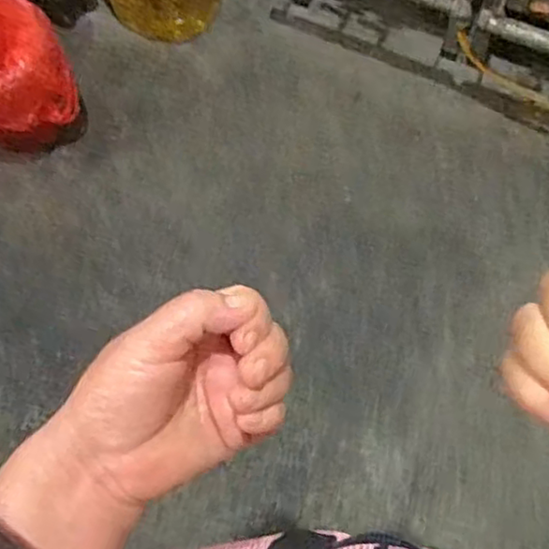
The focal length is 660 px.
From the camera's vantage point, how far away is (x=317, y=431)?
4.345 feet

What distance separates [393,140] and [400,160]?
50mm

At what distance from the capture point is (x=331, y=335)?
4.613 feet

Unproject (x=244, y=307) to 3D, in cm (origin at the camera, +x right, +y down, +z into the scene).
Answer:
(-1.3, 1.5, 30.3)

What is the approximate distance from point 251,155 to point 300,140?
11.7cm

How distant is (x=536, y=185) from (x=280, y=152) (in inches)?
23.53

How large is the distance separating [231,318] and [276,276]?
116.4cm

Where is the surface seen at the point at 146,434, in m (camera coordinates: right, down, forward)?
(-0.056, 0.071, 0.300)

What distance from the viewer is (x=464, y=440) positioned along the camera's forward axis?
129.2 cm

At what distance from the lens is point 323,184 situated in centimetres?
150.2

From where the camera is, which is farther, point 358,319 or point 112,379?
point 358,319

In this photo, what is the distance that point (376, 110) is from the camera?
1549 mm

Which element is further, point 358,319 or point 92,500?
point 358,319

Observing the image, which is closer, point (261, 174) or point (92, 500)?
point (92, 500)

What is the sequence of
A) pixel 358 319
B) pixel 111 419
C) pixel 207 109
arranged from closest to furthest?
pixel 111 419
pixel 358 319
pixel 207 109

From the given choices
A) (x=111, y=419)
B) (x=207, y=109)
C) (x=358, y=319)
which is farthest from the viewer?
(x=207, y=109)

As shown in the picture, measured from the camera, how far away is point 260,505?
1.29 metres

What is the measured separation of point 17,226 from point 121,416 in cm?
137.1

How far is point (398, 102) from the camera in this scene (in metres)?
1.55

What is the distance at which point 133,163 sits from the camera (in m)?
1.58

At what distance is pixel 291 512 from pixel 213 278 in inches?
20.57

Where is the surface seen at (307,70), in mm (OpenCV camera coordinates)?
(85, -494, 1616)

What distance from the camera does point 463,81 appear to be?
159.7cm
